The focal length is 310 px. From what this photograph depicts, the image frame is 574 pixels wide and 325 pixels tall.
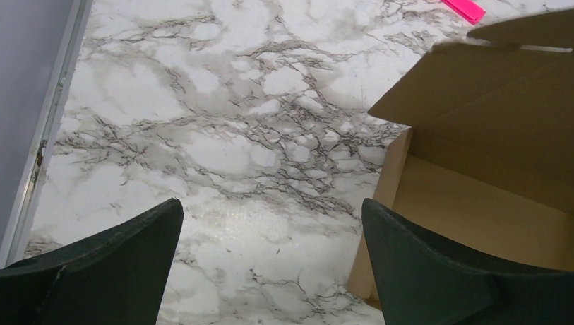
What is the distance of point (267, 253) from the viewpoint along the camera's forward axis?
0.340 metres

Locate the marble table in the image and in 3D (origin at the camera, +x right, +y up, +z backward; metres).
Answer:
(195, 99), at (-0.114, 0.078, -0.381)

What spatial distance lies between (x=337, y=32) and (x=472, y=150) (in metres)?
0.230

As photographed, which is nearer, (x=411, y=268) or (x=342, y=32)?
(x=411, y=268)

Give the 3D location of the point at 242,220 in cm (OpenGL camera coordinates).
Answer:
(-5.1, -6.6, -34.8)

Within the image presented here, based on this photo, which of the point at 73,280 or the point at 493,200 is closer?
the point at 73,280

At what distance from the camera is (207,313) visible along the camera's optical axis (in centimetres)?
32.1

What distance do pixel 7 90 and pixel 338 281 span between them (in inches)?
17.18

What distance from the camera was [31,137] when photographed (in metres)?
0.374

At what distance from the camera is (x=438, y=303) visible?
0.251 feet

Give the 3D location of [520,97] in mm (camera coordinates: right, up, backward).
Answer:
(144, 40, -187)

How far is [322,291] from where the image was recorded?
0.334 meters

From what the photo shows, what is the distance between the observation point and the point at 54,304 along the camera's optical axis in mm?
65

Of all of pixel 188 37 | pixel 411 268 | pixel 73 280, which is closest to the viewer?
pixel 73 280

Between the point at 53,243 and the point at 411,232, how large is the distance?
38.0 centimetres

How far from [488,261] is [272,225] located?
286 mm

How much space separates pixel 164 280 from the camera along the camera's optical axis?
0.412 ft

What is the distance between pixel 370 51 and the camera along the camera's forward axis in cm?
41.5
